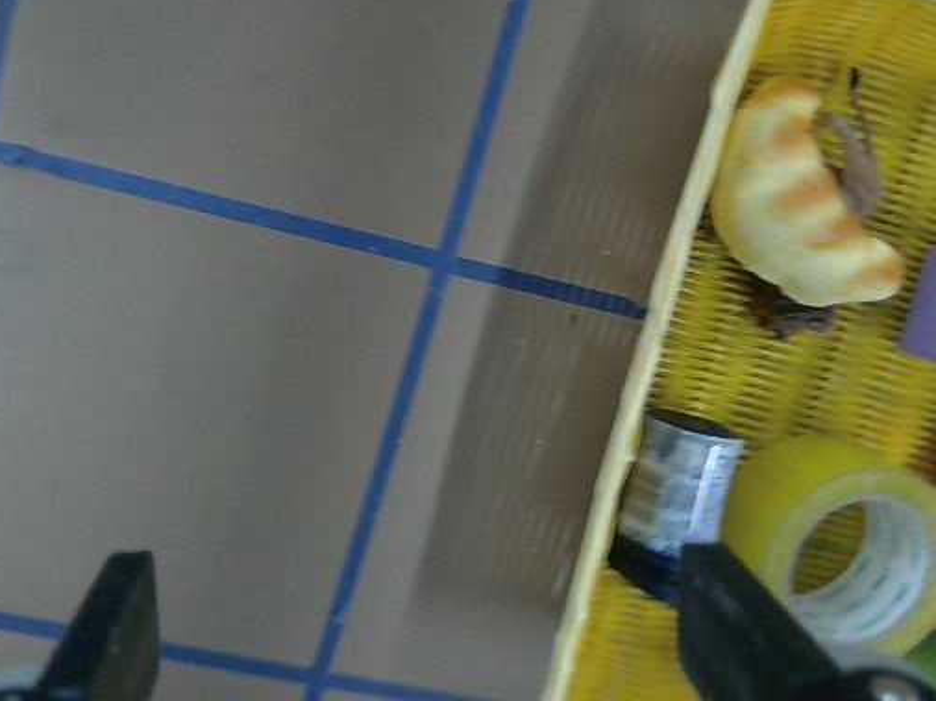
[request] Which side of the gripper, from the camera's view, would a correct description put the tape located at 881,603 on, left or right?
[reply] right
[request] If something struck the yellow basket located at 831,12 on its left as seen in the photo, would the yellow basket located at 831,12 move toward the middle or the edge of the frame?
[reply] the edge
